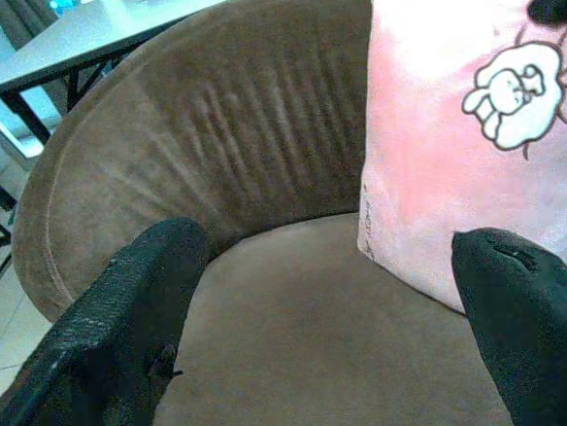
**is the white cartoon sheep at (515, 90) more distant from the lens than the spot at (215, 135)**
no

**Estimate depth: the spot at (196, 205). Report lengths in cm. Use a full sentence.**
The camera sees the spot at (196, 205) at a depth of 69.0 cm.

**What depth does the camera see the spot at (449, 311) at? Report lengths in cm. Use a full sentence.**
Seen from the camera, the spot at (449, 311) lies at a depth of 51.2 cm.

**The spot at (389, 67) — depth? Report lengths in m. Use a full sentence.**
Seen from the camera, the spot at (389, 67) lies at a depth of 0.430 m.

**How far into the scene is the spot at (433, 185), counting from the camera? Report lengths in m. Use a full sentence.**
The spot at (433, 185) is at a depth of 0.430 m.

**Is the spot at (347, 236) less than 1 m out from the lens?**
yes

